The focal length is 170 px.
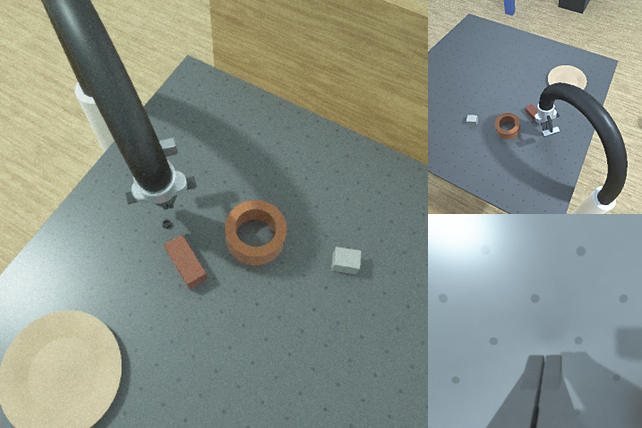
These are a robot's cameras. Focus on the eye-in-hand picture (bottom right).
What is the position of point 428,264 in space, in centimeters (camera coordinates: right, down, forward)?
(-7.1, -3.8, 13.0)

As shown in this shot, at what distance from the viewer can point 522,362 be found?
0.455ft

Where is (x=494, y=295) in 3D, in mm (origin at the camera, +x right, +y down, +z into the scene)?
(-28, -18, 129)

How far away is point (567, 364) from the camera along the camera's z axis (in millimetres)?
134

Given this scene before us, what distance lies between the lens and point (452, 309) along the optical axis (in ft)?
0.445

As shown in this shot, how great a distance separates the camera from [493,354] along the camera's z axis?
140 mm

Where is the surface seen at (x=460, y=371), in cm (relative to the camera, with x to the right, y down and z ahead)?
(-5.7, 4.0, 14.7)

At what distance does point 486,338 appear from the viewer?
13.8cm

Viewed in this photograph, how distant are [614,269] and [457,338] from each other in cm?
12.7

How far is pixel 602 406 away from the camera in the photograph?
139 mm

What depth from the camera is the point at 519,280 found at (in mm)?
124

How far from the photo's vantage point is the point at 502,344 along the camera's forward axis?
13.7cm

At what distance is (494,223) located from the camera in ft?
0.388
